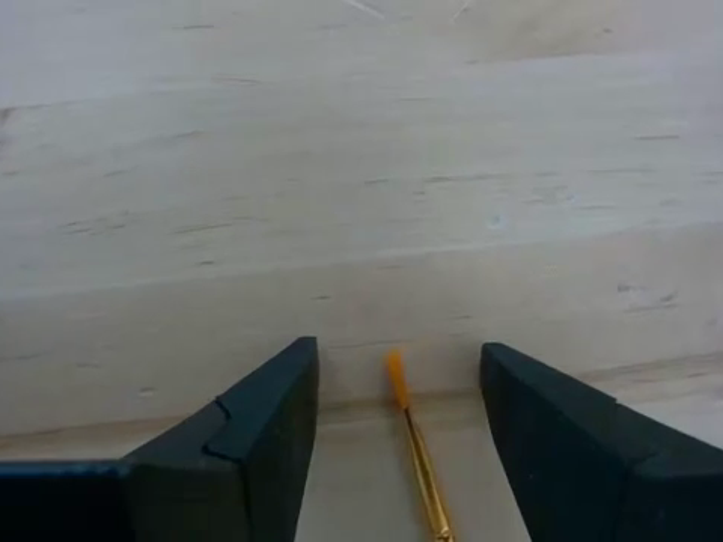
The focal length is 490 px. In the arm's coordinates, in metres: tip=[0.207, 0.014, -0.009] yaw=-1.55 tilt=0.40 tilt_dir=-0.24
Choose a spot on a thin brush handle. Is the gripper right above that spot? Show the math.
Thin brush handle: at (434, 506)
Spot straight below the gripper: (401, 360)
Gap right in the image ≈ 0.006 m
Gap up in the image ≈ -0.031 m
Image right, in the arm's axes = (cos(yaw), sin(yaw)) = (cos(-1.55), sin(-1.55)) = (0.021, -1.000)
Image up, in the arm's axes = (-sin(yaw), cos(yaw)) = (1.000, 0.021)
Move = gap right × image right + gap up × image up = 0.006 × (0.021, -1.000) + (-0.031) × (1.000, 0.021) = (-0.031, -0.007) m
New position = tip + move = (0.207, 0.014) + (-0.031, -0.007) = (0.176, 0.007) m
Length of the move = √((-0.031)² + (-0.007)²) = 0.032 m
Lined up (within 0.02 m)? 0.032 ≥ 0.02, so no
